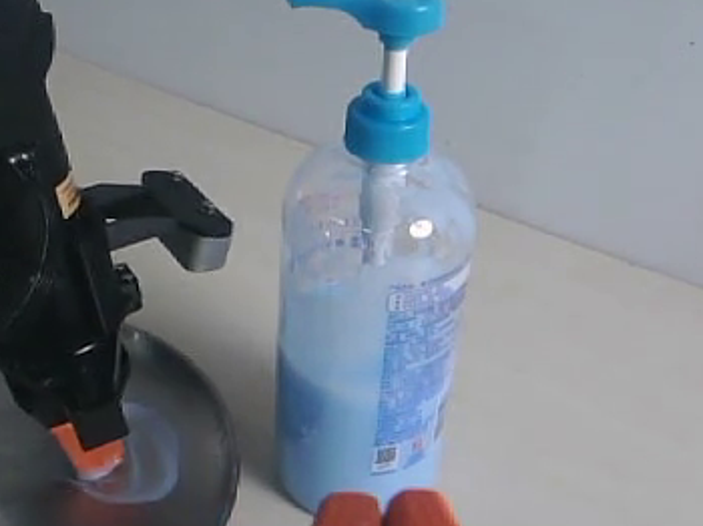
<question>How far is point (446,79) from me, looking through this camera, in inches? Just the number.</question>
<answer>28.1</answer>
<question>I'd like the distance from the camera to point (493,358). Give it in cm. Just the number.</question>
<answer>60.7</answer>
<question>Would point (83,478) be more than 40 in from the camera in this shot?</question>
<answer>no</answer>
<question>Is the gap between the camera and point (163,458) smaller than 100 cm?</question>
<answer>yes</answer>
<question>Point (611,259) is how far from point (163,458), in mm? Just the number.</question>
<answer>352</answer>
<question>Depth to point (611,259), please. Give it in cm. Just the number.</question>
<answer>70.2</answer>
